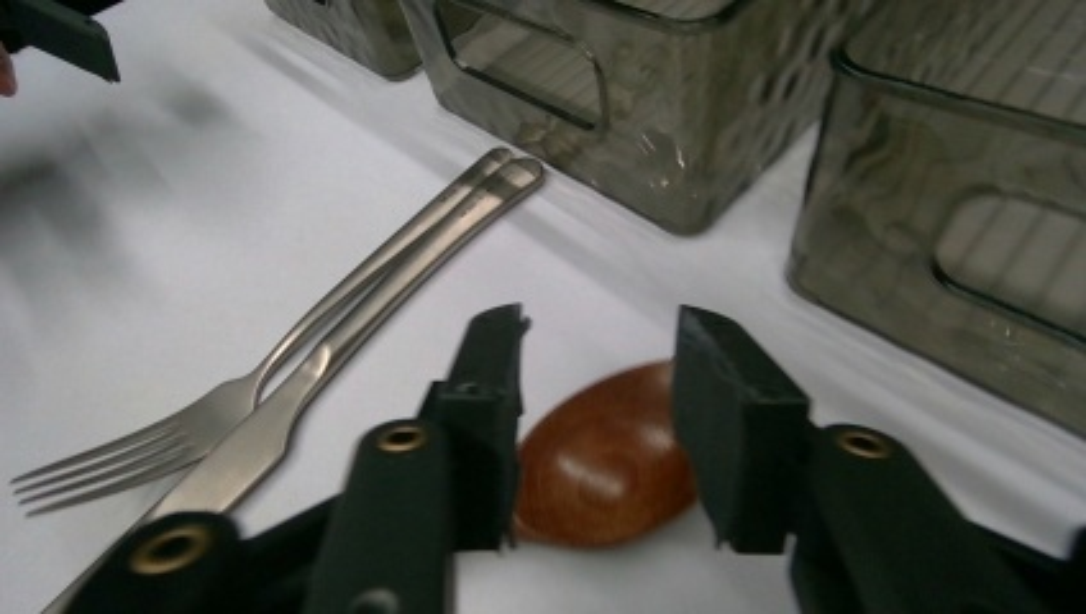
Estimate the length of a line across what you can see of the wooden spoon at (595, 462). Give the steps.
True size ≈ 4.0 cm
Opposite edges: (581, 389), (613, 547)
Apparent size = √((613 - 581)² + (547 - 389)²) = 161 px
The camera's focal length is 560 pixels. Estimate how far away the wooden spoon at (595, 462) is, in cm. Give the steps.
Depth = focal length · true size / apparent size = 560 · 4.0 / 161 = 13.9 cm
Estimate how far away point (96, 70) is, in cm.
24.8
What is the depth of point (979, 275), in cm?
16.2
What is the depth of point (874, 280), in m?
0.146
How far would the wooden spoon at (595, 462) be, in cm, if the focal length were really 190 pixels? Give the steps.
Depth = focal length · true size / apparent size = 190 · 4.0 / 161 = 4.7 cm
